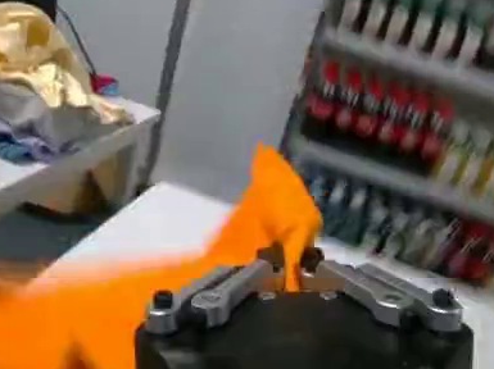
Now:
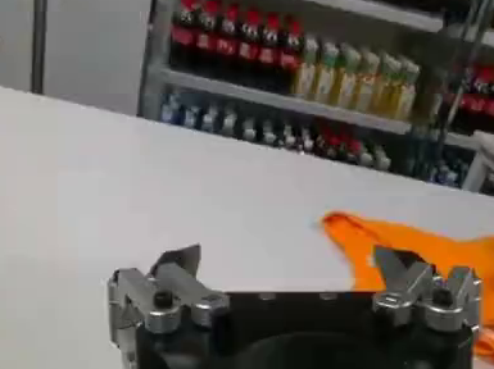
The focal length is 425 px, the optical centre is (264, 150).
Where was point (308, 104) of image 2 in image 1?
[448, 193]
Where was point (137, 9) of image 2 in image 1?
[264, 66]
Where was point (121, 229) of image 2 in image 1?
out of view
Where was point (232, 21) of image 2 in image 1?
[377, 98]
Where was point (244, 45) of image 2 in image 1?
[385, 124]
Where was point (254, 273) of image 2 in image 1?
out of view
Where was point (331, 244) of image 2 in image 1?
out of view
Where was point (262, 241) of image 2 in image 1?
out of view
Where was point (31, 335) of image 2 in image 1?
out of view
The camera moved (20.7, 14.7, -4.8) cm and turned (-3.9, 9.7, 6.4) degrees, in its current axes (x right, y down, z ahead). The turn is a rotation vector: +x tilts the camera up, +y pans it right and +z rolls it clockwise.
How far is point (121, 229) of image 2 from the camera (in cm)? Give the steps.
Same point in image 1: out of view, so can't triangulate
Estimated depth ≈ 43.2 cm
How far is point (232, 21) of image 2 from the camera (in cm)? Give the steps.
Same point in image 1: (377, 98)
Lens distortion: small
With the camera's turn undone = (377, 98) rotated by (3.9, -9.7, -6.4) degrees = (296, 62)
Shift in x = 296 - 232 = 64 px
Pixels from centre = 296 - 264 = 32 px
Depth = (focal length × move right - pixels from centre × move ahead) / shift = (425 × 20.7 - 32 × (-4.8)) / 64 = (8797.5 - (-153.6)) / 64 = 8951.1 / 64 = 139.9 cm
